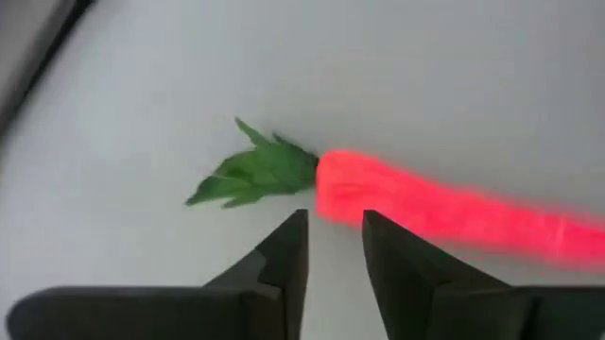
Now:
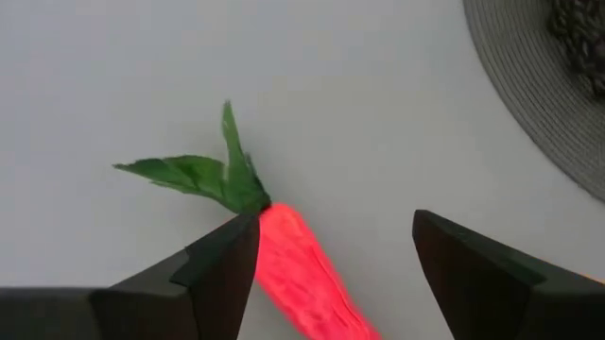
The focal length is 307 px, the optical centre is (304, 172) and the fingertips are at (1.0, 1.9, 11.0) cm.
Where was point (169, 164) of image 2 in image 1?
[221, 176]
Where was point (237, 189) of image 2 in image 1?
[285, 164]
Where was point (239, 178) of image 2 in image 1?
[280, 155]
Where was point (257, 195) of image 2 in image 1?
[302, 159]
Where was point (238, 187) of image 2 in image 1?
[285, 162]
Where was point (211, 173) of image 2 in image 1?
[257, 165]
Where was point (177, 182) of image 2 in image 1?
[237, 189]
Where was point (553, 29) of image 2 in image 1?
out of view
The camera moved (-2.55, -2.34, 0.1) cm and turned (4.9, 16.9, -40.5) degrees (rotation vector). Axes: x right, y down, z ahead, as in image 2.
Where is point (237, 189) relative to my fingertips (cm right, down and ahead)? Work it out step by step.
In image 1: (285, 164)
Lens distortion: small
Corrected for the turn = (285, 164) rotated by (-4.9, -16.9, 40.5) degrees = (199, 145)
Shift in y = 145 - 189 = -44 px
Pixels from centre = 145 - 172 = -27 px
Depth = (focal length * move down - pixels from centre * move ahead) / shift = (307 * (-2.34) - (-27) * 0.1) / (-44) = (-718.38 - (-2.7)) / (-44) = -715.68 / (-44) = 16.3 cm
Right of the camera = (x - centre x) * depth / focal length = (237 - 304) * 16.3 / 307 = -3.6 cm
Down from the camera = (y - centre y) * depth / focal length = (189 - 172) * 16.3 / 307 = 0.9 cm
Offset = (right, down, depth) - fingertips = (-3.6, 0.9, 16.3) - (1.0, 1.9, 11.0) = (-4.6, -1.0, 5.3) cm
Is that point where the fingertips would close? no
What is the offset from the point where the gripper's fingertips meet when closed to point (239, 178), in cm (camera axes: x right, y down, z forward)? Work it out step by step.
In image 1: (280, 155)
Lens distortion: small
Corrected for the turn = (280, 155) rotated by (-4.9, -16.9, 40.5) degrees = (201, 135)
Shift in y = 135 - 178 = -43 px
Pixels from centre = 135 - 172 = -37 px
Depth = (focal length * move down - pixels from centre * move ahead) / shift = (307 * (-2.34) - (-37) * 0.1) / (-43) = (-718.38 - (-3.7)) / (-43) = -714.68 / (-43) = 16.6 cm
Right of the camera = (x - centre x) * depth / focal length = (239 - 304) * 16.6 / 307 = -3.5 cm
Down from the camera = (y - centre y) * depth / focal length = (178 - 172) * 16.6 / 307 = 0.3 cm
Offset = (right, down, depth) - fingertips = (-3.5, 0.3, 16.6) - (1.0, 1.9, 11.0) = (-4.5, -1.6, 5.6) cm
Is that point where the fingertips would close? no
